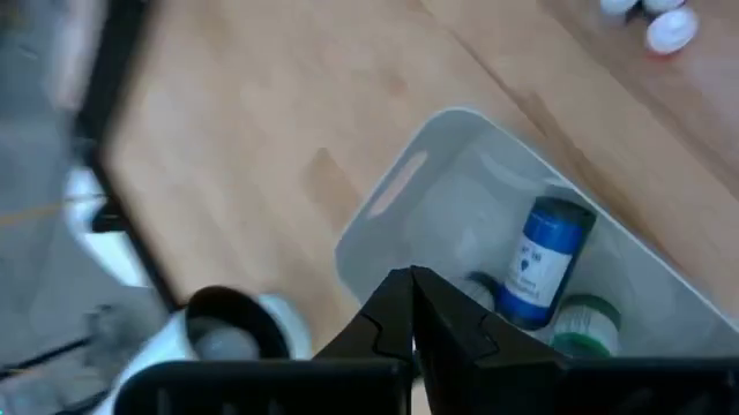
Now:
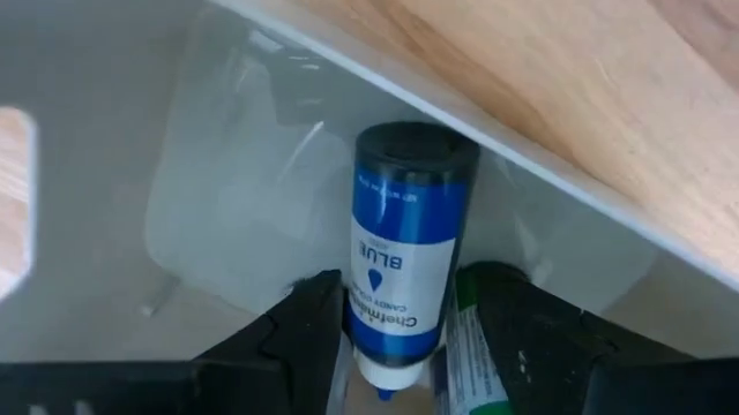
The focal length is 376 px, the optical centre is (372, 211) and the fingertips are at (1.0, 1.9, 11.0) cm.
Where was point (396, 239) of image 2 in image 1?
[542, 245]
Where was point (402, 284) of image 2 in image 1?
[537, 270]
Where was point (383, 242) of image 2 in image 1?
[535, 245]
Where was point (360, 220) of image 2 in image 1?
[526, 233]
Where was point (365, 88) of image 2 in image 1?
[545, 173]
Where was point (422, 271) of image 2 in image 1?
[550, 267]
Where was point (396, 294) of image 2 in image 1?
[533, 275]
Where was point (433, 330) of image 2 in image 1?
[547, 308]
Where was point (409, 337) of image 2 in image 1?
[534, 306]
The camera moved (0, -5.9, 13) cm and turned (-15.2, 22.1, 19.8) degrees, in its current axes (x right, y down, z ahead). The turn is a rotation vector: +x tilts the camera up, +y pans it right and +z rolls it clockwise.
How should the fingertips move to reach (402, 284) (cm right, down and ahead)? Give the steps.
In image 1: (537, 270)
Lens distortion: small
With the camera's turn undone = (537, 270) rotated by (15.2, -22.1, -19.8) degrees = (378, 139)
Shift in y = 139 - 284 = -145 px
Pixels from centre = 139 - 211 = -72 px
Depth = (focal length * move down - pixels from centre * move ahead) / shift = (376 * (-5.9) - (-72) * 13) / (-145) = (-2218.4 - (-936)) / (-145) = -1282.4 / (-145) = 8.8 cm
Right of the camera = (x - centre x) * depth / focal length = (402 - 372) * 8.8 / 376 = 0.7 cm
Down from the camera = (y - centre y) * depth / focal length = (284 - 211) * 8.8 / 376 = 1.7 cm
Offset = (right, down, depth) - fingertips = (0.7, 1.7, 8.8) - (1.0, 1.9, 11.0) = (-0.3, -0.2, -2.2) cm
Between the fingers? yes
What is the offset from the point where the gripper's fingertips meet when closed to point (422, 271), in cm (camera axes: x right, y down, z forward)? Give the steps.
In image 1: (550, 267)
Lens distortion: small
With the camera's turn undone = (550, 267) rotated by (15.2, -22.1, -19.8) degrees = (387, 132)
Shift in y = 132 - 271 = -139 px
Pixels from centre = 132 - 211 = -79 px
Depth = (focal length * move down - pixels from centre * move ahead) / shift = (376 * (-5.9) - (-79) * 13) / (-139) = (-2218.4 - (-1027)) / (-139) = -1191.4 / (-139) = 8.6 cm
Right of the camera = (x - centre x) * depth / focal length = (422 - 372) * 8.6 / 376 = 1.1 cm
Down from the camera = (y - centre y) * depth / focal length = (271 - 211) * 8.6 / 376 = 1.4 cm
Offset = (right, down, depth) - fingertips = (1.1, 1.4, 8.6) - (1.0, 1.9, 11.0) = (0.1, -0.5, -2.4) cm
Between the fingers? maybe
